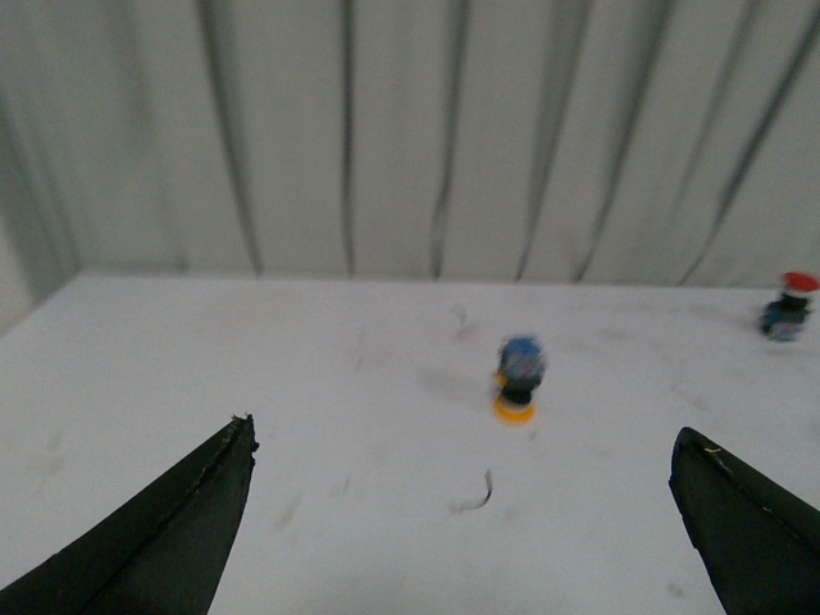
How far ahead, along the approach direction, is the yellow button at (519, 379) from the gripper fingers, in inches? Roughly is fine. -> 11 in
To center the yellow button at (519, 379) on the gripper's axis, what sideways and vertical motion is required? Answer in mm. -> right: 85 mm, down: 197 mm
